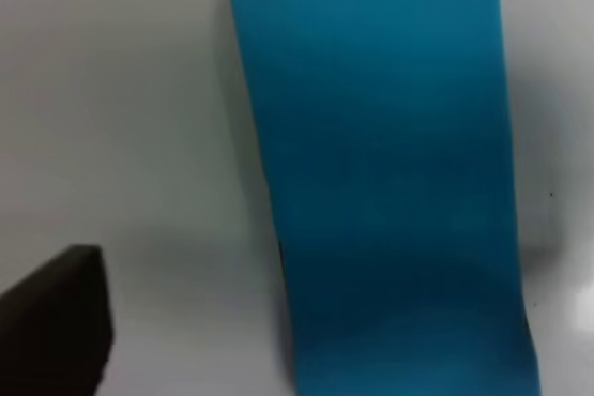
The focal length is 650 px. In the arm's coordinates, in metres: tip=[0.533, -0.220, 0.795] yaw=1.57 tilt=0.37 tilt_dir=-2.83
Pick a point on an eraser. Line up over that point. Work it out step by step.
Eraser: pixel (375, 161)
Where the gripper would land: (364, 273)
Offset right in the image: about 0.002 m
Offset up in the image: about 0.025 m
Image right, in the arm's axes = (cos(yaw), sin(yaw)) = (cos(1.57), sin(1.57)) = (0.001, 1.000)
Image up, in the arm's axes = (-sin(yaw), cos(yaw)) = (-1.000, 0.001)
Move = offset right * image right + offset up * image up = 0.002 * (0.001, 1.000) + 0.025 * (-1.000, 0.001) = (-0.025, 0.002) m
Goal = tip + move = (0.533, -0.220) + (-0.025, 0.002) = (0.508, -0.218) m
Length of the move = sqrt((-0.025)^2 + 0.002^2) = 0.025 m
Lined up before the move (within 0.02 m)? 0.025 >= 0.02, so no
